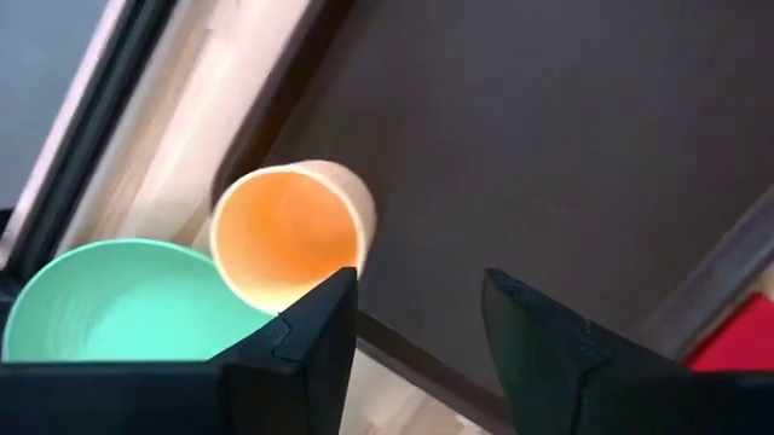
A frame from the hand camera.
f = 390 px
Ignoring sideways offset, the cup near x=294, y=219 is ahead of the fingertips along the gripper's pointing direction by 0.18 meters.
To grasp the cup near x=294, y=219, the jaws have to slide left.
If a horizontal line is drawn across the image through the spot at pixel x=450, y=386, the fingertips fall above it.
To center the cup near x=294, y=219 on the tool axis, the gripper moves 0.08 meters to the left and 0.04 meters down.
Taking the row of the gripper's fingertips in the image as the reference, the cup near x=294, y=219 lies above it.
